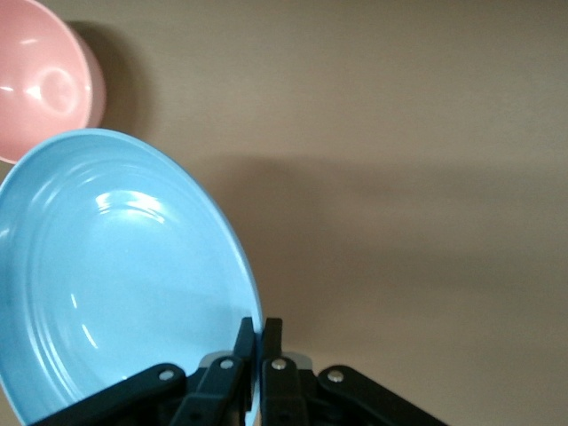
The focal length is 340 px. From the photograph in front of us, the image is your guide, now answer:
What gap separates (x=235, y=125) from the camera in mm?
330

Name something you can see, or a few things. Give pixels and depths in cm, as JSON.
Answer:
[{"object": "sky-blue plate", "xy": [115, 265], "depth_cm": 18.4}, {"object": "pink bowl", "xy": [39, 83], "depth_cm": 32.4}]

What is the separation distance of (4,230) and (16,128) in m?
0.204

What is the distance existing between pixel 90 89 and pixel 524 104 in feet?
1.216

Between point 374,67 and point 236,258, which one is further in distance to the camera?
point 374,67

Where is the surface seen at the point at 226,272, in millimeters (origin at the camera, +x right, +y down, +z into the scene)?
(-28, 27, 163)

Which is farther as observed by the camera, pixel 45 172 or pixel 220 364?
pixel 45 172

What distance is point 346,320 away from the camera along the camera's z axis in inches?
14.44

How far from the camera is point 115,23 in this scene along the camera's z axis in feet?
1.040

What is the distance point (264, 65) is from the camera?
1.031 ft

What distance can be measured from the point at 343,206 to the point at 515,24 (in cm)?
21.1

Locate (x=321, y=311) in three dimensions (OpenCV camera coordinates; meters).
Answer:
(0.038, 0.104, 0.367)

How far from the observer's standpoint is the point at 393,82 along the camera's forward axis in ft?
1.008

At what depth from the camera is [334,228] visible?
34.4 cm

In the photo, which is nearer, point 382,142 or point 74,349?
point 74,349

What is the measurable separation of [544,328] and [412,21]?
0.330 meters

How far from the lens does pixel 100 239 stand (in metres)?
0.184

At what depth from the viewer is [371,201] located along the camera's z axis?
33.4cm
